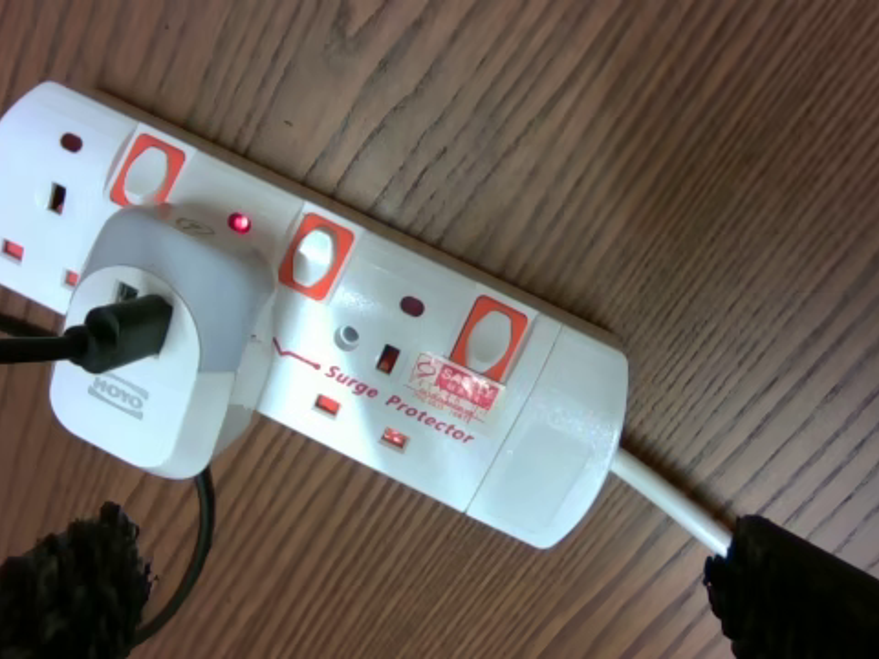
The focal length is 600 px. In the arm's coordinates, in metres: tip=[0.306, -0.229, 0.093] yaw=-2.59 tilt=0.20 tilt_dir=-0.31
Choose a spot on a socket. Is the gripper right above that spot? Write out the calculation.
Socket: pixel (411, 367)
Going straight down, the gripper lands at: (478, 378)
Error right in the image ≈ -0.020 m
Error up in the image ≈ 0.003 m
Image right, in the arm's axes = (cos(yaw), sin(yaw)) = (cos(-2.59), sin(-2.59)) = (-0.852, -0.524)
Image up, in the arm's axes = (-sin(yaw), cos(yaw)) = (0.524, -0.852)
Move = error right · image right + error up · image up = -0.020 · (-0.852, -0.524) + 0.003 · (0.524, -0.852) = (0.019, 0.008) m
Goal = tip + move = (0.306, -0.229) + (0.019, 0.008) = (0.325, -0.221) m
Length of the move = √(0.019² + 0.008²) = 0.021 m
Lined up (within 0.02 m)? 0.021 ≥ 0.02, so no
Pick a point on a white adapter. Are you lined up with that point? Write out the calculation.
White adapter: pixel (156, 367)
Going straight down, the gripper lands at: (478, 378)
Error right in the image ≈ -0.077 m
Error up in the image ≈ 0.011 m
Image right, in the arm's axes = (cos(yaw), sin(yaw)) = (cos(-2.59), sin(-2.59)) = (-0.852, -0.524)
Image up, in the arm's axes = (-sin(yaw), cos(yaw)) = (0.524, -0.852)
Move = error right · image right + error up · image up = -0.077 · (-0.852, -0.524) + 0.011 · (0.524, -0.852) = (0.071, 0.031) m
Goal = tip + move = (0.306, -0.229) + (0.071, 0.031) = (0.377, -0.198) m
Length of the move = √(0.071² + 0.031²) = 0.077 m
Lined up (within 0.02 m)? 0.077 ≥ 0.02, so no
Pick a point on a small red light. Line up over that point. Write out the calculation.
Small red light: pixel (240, 224)
Going straight down, the gripper lands at: (478, 378)
Error right in the image ≈ -0.070 m
Error up in the image ≈ 0.042 m
Image right, in the arm's axes = (cos(yaw), sin(yaw)) = (cos(-2.59), sin(-2.59)) = (-0.852, -0.524)
Image up, in the arm's axes = (-sin(yaw), cos(yaw)) = (0.524, -0.852)
Move = error right · image right + error up · image up = -0.070 · (-0.852, -0.524) + 0.042 · (0.524, -0.852) = (0.082, 0.001) m
Goal = tip + move = (0.306, -0.229) + (0.082, 0.001) = (0.388, -0.228) m
Length of the move = √(0.082² + 0.001²) = 0.082 m
Already lined up (within 0.02 m)? 0.082 ≥ 0.02, so no
